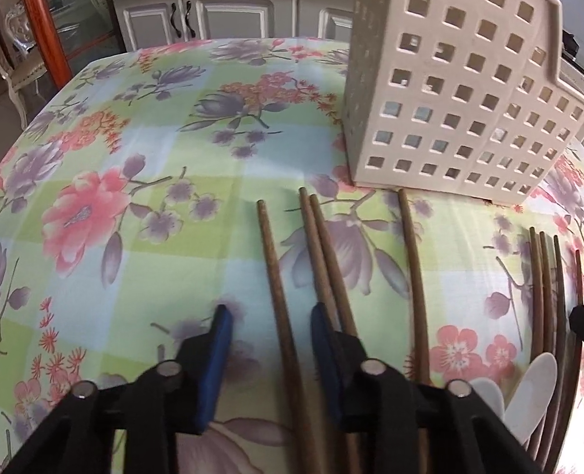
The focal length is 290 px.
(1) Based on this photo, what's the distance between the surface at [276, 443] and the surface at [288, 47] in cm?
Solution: Around 37.7 centimetres.
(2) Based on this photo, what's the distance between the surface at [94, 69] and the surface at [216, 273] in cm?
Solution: Around 39.1 centimetres.
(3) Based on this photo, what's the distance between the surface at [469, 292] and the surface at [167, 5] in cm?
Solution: Around 102.9 centimetres.
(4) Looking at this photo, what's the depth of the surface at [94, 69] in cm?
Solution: Around 30.0 centimetres.
